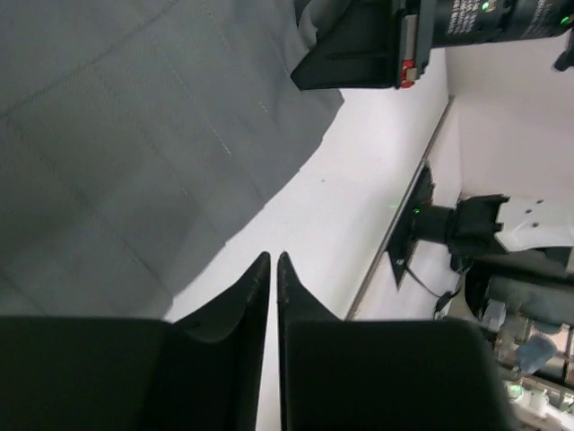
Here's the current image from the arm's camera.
Can you tell me which is farther away, pixel x=138, y=109 or pixel x=301, y=32?
Pixel x=301, y=32.

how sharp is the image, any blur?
It's a bit soft overall, with the background clutter on the right looking blurry.

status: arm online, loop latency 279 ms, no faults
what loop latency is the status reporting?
The status reports a loop latency of 279 ms.

how far is it pixel x=109, y=41 to the point at x=134, y=135
In millimeters, please.
48 millimeters.

Is the point at x=134, y=135 out past 300 millimeters from the camera? Write 1 for yes and 0 for no.
0

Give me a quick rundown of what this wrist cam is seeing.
A dark grey piece of fabric with faint lines lies across a white work surface, with dark gripper fingers at the bottom edge. Another black robot gripper reaches in from the top right and is at the fabric's edge. On the right, past the table edge, there's more robot hardware with a cable and some blurry clutter.

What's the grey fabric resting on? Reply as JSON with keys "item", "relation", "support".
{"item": "grey fabric", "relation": "on", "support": "white table surface"}

